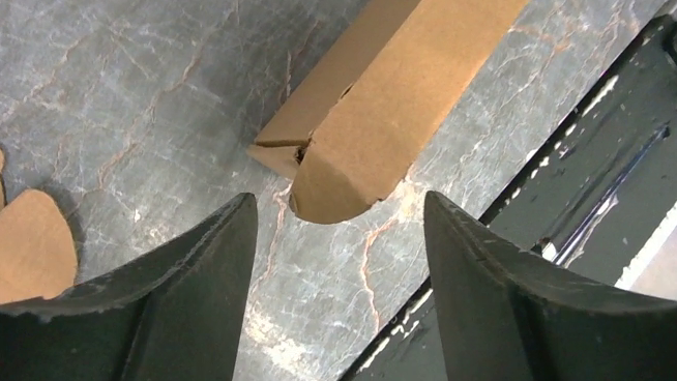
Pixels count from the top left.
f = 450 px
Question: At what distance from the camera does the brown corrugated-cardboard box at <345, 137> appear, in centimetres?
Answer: 14.2 cm

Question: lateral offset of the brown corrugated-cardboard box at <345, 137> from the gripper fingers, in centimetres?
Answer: Right 0.2 cm

